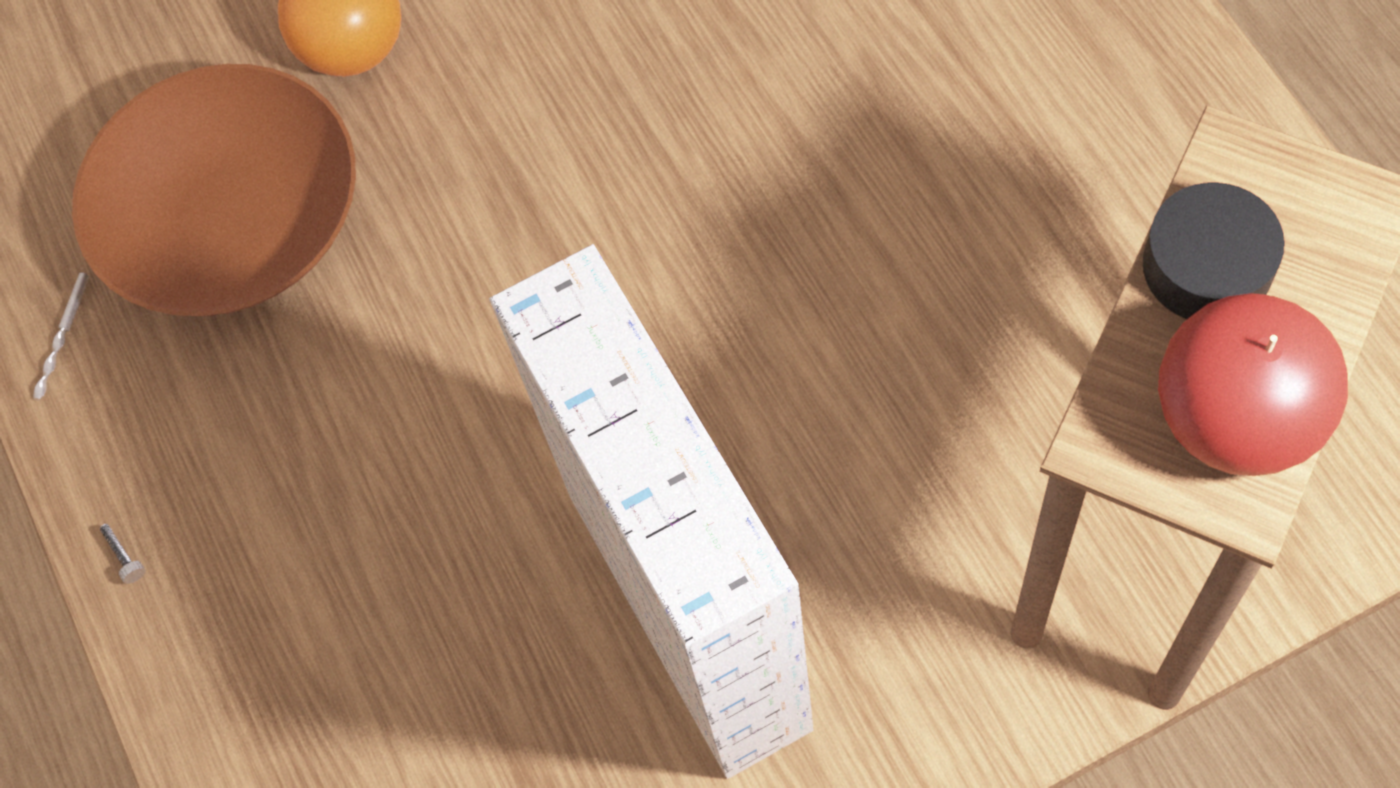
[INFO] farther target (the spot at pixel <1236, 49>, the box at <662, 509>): the spot at pixel <1236, 49>
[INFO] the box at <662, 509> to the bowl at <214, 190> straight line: 20.6 inches
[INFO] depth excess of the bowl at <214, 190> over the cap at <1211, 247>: 16.5 inches
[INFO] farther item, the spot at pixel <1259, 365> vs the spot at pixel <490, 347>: the spot at pixel <490, 347>
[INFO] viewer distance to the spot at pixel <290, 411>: 45.5 inches
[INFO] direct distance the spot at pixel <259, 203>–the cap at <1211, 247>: 25.6 inches
